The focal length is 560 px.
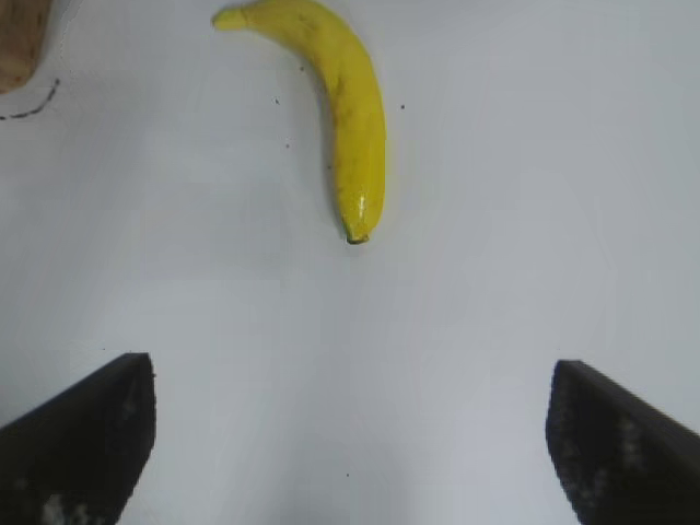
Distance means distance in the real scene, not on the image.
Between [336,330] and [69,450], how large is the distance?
0.28 metres

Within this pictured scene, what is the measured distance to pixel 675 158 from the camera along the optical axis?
0.38 m

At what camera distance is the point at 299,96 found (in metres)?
0.39

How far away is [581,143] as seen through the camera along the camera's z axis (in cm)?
38.4

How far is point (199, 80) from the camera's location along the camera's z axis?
1.291 feet

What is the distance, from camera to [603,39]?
15.66 inches

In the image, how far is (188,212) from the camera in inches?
14.86

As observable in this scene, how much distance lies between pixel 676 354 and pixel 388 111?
0.807 ft

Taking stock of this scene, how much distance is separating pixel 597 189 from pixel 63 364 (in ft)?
1.21

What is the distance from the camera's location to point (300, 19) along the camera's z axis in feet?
1.22

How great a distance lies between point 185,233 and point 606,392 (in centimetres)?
31.7

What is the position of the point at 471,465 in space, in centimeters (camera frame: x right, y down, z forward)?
(7.4, 13.4, 35.2)

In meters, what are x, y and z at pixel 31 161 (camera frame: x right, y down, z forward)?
(-0.218, -0.060, 0.383)

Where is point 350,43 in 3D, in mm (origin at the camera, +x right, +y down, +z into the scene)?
(-2, -135, 367)

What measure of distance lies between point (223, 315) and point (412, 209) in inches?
5.65

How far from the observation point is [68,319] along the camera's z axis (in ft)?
1.20

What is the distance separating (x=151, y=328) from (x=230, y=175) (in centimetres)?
11.3

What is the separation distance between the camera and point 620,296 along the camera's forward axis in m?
0.37
